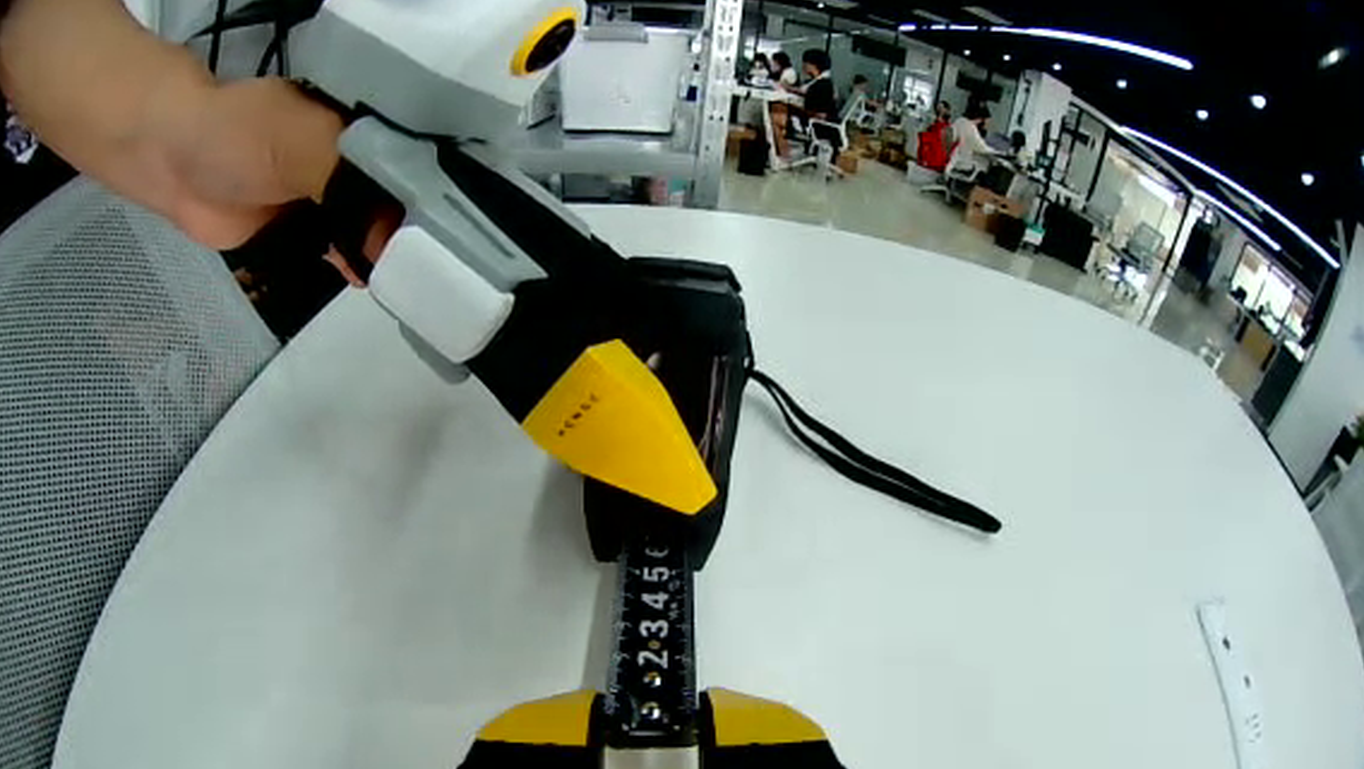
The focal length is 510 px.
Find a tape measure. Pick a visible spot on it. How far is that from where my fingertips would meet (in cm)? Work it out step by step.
Where the fingertips would meet: pixel (671, 685), depth ≈ 12.5 cm
Tape measure: pixel (651, 676), depth ≈ 11.8 cm
Ahead = object depth − fingertip depth = 11.8 − 12.5 = -0.7 cm
Right of the fingertips ≈ -0.5 cm
Down from the fingertips ≈ -0.6 cm
Straight-line distance = √(ahead² + right² + down²) = √((-0.7)² + (-0.5)² + (-0.6)²) = 1.0 cm
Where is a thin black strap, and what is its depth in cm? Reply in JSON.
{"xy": [865, 469], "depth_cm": 20.9}
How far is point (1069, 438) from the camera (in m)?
0.248
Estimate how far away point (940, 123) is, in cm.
375.9
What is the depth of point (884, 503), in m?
0.200
